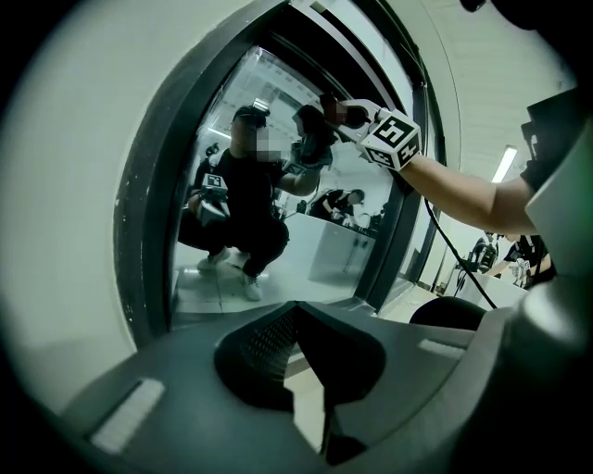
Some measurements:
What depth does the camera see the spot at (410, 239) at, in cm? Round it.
63 centimetres
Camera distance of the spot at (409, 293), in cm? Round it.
143 centimetres
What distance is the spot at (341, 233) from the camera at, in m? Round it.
1.33 metres
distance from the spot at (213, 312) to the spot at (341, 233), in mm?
1202 millimetres
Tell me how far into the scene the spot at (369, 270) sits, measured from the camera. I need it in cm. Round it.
76 centimetres
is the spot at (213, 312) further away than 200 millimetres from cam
yes
